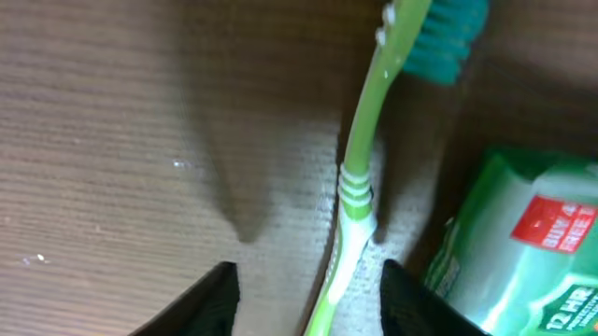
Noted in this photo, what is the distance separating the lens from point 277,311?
0.411 ft

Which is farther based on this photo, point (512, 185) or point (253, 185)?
point (253, 185)

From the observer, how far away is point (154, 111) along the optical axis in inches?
3.28

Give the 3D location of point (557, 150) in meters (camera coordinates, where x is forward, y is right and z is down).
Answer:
(0.080, 0.068, -0.005)

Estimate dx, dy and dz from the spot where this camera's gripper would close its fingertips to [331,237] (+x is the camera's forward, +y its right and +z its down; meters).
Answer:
(0.007, 0.011, -0.011)

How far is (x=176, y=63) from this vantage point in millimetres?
76

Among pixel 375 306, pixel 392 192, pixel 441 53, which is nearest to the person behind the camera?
pixel 441 53

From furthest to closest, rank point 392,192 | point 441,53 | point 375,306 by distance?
point 375,306
point 392,192
point 441,53

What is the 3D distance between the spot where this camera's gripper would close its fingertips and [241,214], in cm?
2.7

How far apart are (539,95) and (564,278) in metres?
0.043

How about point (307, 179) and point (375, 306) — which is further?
point (375, 306)

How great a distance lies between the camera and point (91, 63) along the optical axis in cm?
7.8

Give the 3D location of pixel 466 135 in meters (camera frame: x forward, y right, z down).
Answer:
(0.080, 0.044, -0.009)

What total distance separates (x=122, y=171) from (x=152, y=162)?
1.1 cm

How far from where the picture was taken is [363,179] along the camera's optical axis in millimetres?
79

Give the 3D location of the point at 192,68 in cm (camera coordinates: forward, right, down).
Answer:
(7.7, -2.7, -2.5)

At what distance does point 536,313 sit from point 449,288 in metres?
0.019

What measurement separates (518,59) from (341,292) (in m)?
0.083

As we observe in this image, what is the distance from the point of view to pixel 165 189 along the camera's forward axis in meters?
0.097

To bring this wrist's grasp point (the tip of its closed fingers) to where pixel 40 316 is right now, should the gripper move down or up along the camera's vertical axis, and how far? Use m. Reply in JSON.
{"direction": "down", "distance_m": 0.036}

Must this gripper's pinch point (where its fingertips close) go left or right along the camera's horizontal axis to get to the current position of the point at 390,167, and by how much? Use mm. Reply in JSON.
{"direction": "right", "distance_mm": 26}

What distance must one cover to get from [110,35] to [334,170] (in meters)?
0.067

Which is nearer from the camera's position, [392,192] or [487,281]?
[487,281]

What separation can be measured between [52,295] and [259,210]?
4.31 inches

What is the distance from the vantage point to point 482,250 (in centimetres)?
6.9

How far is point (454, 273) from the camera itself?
0.252ft

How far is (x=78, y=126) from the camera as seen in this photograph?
88 mm
